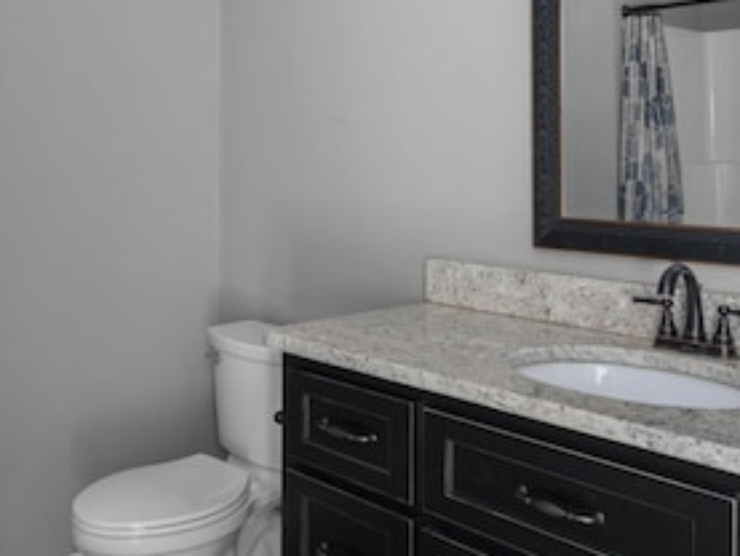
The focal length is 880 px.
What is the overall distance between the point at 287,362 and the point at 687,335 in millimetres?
767

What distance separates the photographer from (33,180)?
2373 mm

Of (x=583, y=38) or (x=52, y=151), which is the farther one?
(x=52, y=151)

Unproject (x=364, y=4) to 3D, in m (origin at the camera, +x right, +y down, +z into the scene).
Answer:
(-0.02, -0.73, 2.33)

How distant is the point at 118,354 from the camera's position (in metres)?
2.62

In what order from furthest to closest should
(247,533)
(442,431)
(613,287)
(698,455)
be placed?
1. (247,533)
2. (613,287)
3. (442,431)
4. (698,455)

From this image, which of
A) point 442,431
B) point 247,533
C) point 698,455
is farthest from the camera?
point 247,533

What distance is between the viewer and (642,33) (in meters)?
1.83

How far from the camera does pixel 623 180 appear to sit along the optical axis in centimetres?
188

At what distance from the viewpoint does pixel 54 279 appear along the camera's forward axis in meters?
2.45

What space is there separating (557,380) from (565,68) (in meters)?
0.68

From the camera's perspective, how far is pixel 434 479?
4.98 ft

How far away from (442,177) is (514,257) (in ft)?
0.94

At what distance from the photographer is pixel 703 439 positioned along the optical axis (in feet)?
3.87

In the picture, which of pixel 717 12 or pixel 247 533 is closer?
pixel 717 12

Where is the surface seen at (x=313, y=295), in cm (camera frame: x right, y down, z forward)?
(-17, 5, 257)

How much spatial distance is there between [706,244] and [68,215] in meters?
1.67

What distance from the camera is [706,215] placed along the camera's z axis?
1.76 metres

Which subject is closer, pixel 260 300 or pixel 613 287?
pixel 613 287

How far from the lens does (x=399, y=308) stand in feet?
6.97

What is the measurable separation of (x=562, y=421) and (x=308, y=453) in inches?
24.1

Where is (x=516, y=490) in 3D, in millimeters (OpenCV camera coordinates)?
(219, 322, 1395)

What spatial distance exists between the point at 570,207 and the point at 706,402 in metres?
0.53
